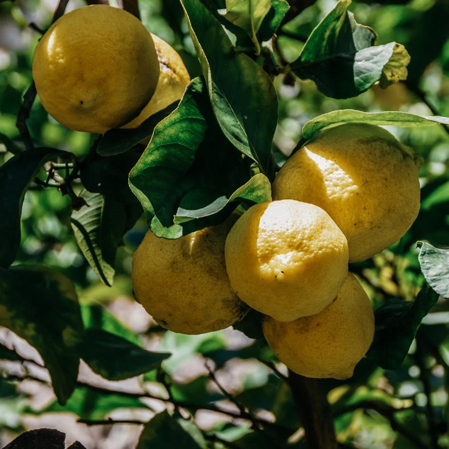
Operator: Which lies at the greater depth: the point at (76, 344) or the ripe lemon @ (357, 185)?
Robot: The point at (76, 344) sits farther back.
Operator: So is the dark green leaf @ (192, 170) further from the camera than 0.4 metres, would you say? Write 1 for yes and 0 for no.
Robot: 1
